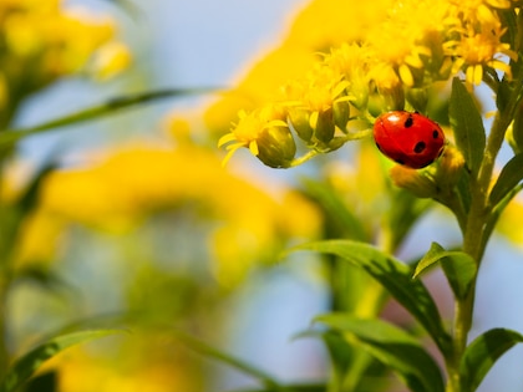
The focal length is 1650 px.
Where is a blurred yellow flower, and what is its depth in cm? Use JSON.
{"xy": [162, 192], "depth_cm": 34.5}
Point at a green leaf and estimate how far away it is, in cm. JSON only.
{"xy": [390, 283], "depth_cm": 15.1}
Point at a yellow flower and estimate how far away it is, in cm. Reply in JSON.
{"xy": [313, 37], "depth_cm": 22.1}
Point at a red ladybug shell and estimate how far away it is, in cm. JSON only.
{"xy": [409, 138], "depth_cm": 14.1}
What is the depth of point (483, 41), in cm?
13.8
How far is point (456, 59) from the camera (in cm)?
14.3
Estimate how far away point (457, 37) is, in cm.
14.2
